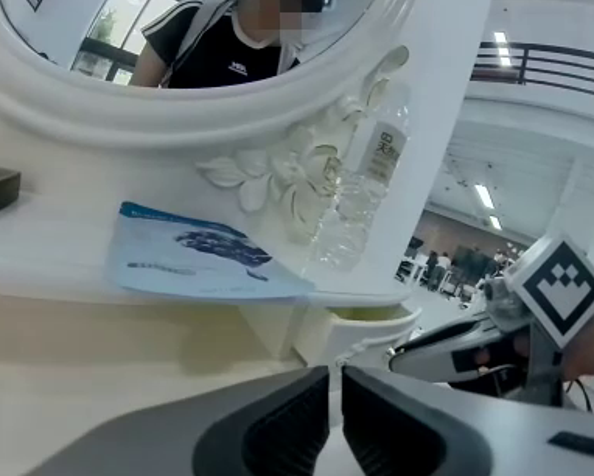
how far away is point column 244, row 161 from the camera in this shot
Report lengths in metres. 0.24 m.
how far away is point column 504, row 133 from the camera in this shot
Report lengths in metres. 1.75 m.
how far away is point column 475, row 126 from the camera in this shot
Report lengths in metres. 1.97 m.
